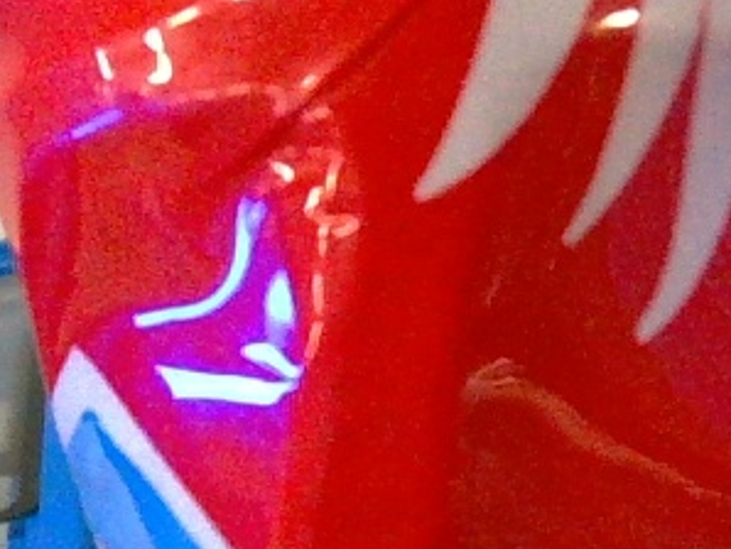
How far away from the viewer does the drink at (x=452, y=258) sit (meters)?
0.057

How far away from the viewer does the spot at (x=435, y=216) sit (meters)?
0.057

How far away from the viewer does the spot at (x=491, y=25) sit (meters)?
0.056

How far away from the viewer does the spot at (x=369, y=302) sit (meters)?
0.057

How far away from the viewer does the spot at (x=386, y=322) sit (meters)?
0.057

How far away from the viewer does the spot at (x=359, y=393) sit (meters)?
0.058

